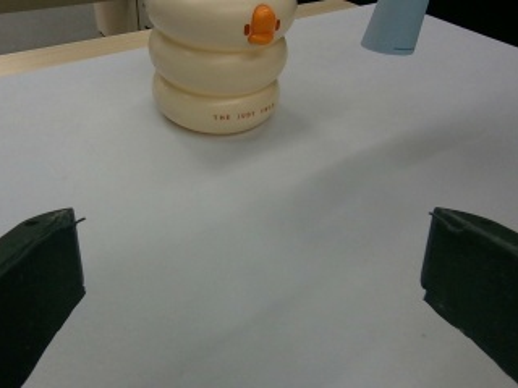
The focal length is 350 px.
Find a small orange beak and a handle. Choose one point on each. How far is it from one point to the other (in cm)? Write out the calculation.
Small orange beak: pixel (261, 25), depth ≈ 21.0 cm
Handle: pixel (392, 25), depth ≈ 20.1 cm
Gap across the image ≈ 7.5 cm
Depth gap = 21.0 - 20.1 = 0.9 cm
Total distance = sqrt(gap across the image^2 + depth gap^2) = sqrt(7.5^2 + 0.9^2) = 7.6 cm
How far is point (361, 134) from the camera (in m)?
0.292
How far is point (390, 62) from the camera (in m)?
0.399
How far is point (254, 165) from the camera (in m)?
0.255
